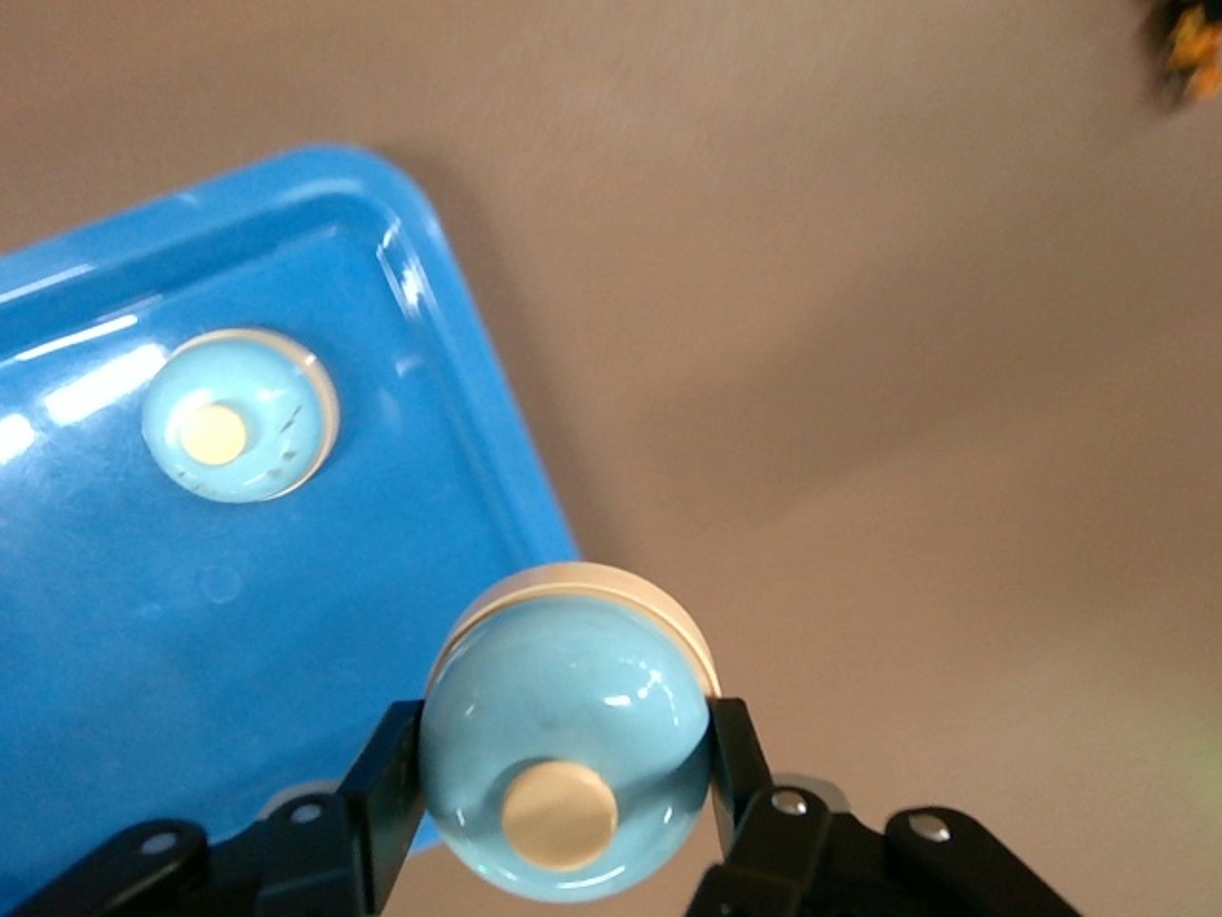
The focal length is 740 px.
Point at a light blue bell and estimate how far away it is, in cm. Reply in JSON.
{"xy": [569, 732], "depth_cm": 12.7}
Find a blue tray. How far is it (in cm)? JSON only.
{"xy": [136, 671], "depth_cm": 29.3}
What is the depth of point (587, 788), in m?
0.124
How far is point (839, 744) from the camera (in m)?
0.364
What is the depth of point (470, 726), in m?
0.131
